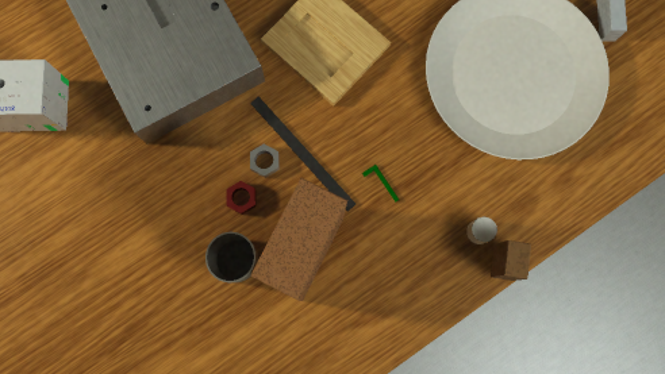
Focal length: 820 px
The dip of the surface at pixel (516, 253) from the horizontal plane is 0 deg.
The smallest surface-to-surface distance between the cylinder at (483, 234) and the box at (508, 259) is 0.6 cm.
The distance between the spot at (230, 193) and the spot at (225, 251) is 5.2 cm.
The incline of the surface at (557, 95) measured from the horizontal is 0 deg.
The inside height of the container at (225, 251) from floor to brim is 5.1 cm.
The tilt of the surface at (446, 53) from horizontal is 28 deg.
